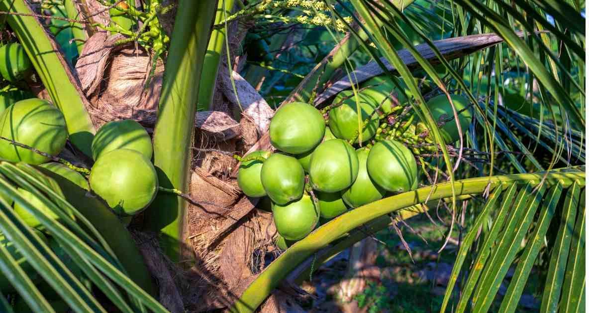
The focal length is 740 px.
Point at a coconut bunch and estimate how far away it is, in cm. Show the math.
Position in the image: (341, 157)
Endpoints: (247, 194), (466, 101)
Span in pixels = √((466 - 247)² + (194 - 101)²) = 238 px
Real span ≈ 72.8 cm
Distance from the camera = focal length × real span / span in pixels = 740 × 72.8 / 238 = 226.4 cm
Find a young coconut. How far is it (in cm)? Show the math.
Position in the image: (124, 181)
Endpoints: (97, 160), (151, 201)
Span in pixels = √((151 - 97)² + (201 - 160)²) = 68 px
Real span ≈ 18.1 cm
Distance from the camera = focal length × real span / span in pixels = 740 × 18.1 / 68 = 197.0 cm
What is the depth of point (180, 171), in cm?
220.8
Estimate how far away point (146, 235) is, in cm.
221.9
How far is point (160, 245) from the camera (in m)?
2.258
